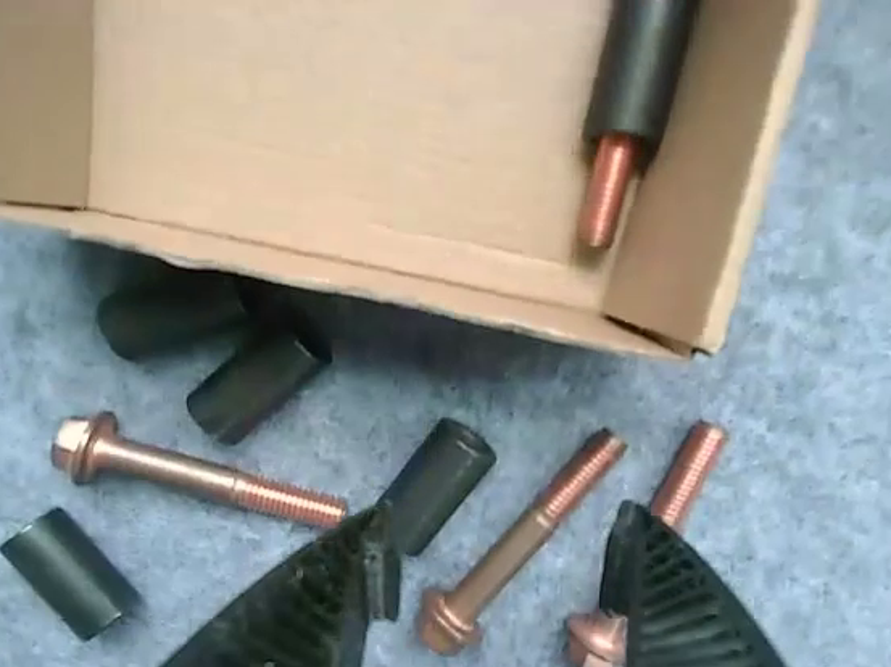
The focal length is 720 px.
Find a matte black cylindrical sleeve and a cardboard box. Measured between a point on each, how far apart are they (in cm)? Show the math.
Matte black cylindrical sleeve: pixel (52, 551), depth ≈ 18.7 cm
Cardboard box: pixel (374, 149), depth ≈ 17.6 cm
Gap in the image plane ≈ 13.0 cm
Depth gap = 18.7 - 17.6 = 1.1 cm
Distance = √(gap in the image plane² + depth gap²) = √(13.0² + 1.1²) = 13.0 cm
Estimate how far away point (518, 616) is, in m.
0.20
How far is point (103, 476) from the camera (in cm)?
19.7
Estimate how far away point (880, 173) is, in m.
0.17
